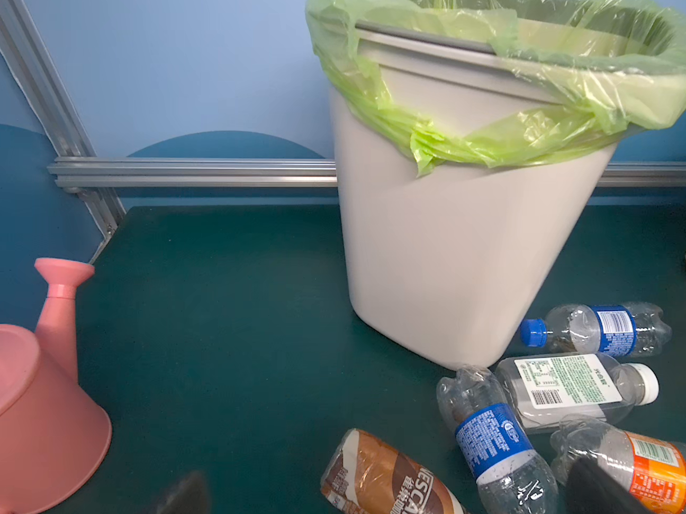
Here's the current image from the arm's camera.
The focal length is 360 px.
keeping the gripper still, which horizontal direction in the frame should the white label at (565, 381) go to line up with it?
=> left
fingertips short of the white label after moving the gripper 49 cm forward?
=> no
